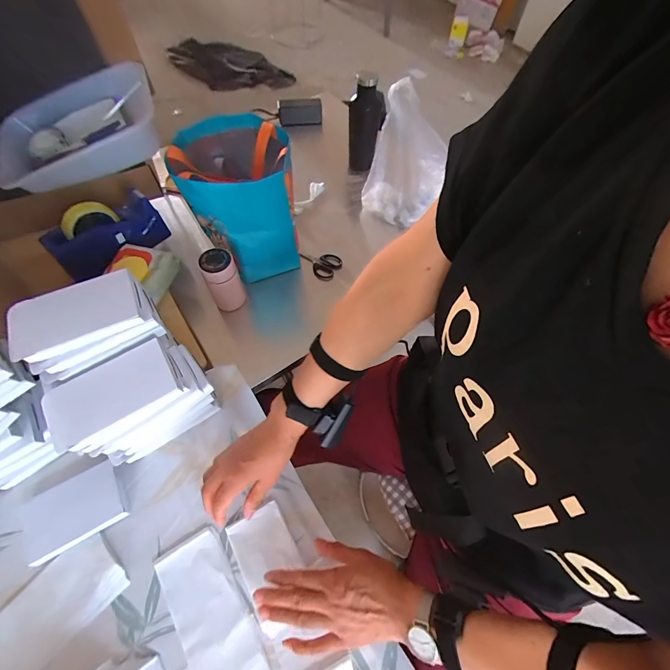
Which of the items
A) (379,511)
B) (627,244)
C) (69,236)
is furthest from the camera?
(379,511)

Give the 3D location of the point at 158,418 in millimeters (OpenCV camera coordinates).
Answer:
(-244, 116, 480)

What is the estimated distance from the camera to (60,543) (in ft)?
1.557

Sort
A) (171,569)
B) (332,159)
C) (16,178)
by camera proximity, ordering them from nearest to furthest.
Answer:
(171,569) < (16,178) < (332,159)

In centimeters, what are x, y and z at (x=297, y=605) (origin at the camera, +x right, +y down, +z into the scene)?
(-4.4, 31.7, 40.6)

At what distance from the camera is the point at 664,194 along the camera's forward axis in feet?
0.503

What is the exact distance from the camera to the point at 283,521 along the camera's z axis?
49.4 cm

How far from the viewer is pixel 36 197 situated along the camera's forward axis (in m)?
0.721

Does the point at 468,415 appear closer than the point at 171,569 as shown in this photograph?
Yes

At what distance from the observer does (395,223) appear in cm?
87.6

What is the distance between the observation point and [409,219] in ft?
2.745

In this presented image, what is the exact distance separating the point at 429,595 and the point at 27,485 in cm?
56.9

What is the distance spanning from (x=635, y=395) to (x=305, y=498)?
1.493 feet

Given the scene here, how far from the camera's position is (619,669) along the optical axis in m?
0.262

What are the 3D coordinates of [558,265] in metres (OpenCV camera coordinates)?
(0.127, -0.039, 0.197)

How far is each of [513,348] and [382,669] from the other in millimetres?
451

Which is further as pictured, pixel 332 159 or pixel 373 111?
pixel 332 159

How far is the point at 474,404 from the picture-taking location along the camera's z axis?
0.273m

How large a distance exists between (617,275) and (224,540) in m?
0.533

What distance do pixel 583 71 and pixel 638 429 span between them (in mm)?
187

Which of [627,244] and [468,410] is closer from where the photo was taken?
[627,244]

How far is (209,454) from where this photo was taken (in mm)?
546

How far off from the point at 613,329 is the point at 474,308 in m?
0.092
